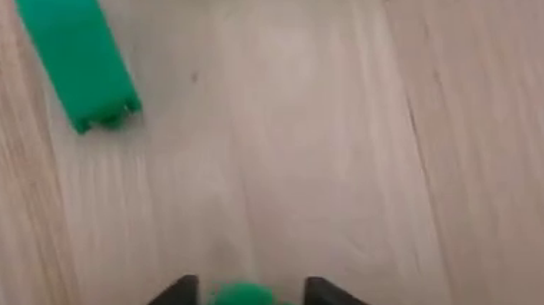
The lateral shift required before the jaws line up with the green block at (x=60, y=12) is 5cm to the left.
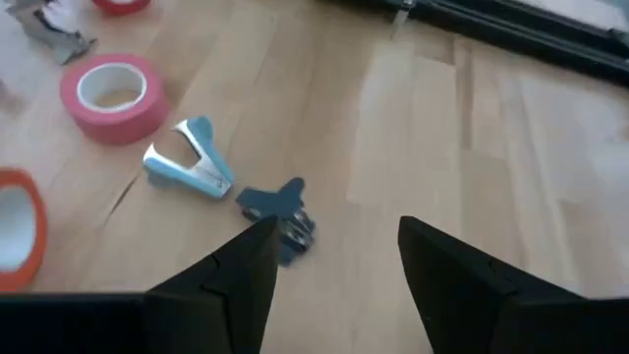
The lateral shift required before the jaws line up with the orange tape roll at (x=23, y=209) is 17cm to the left.
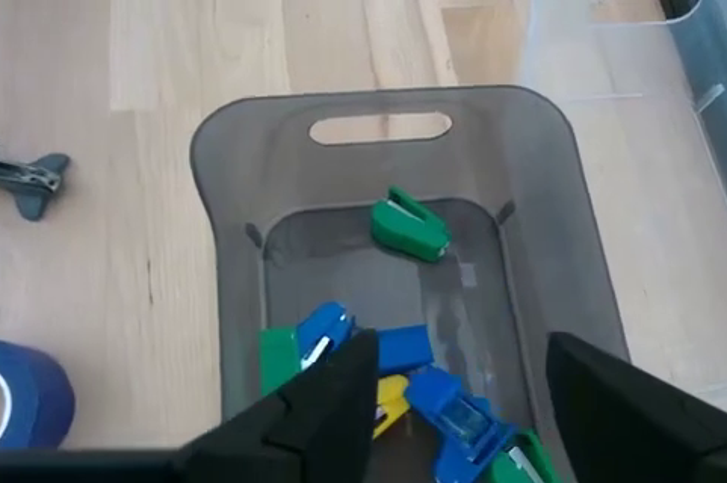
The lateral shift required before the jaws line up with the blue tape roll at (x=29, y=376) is 17cm to the left.
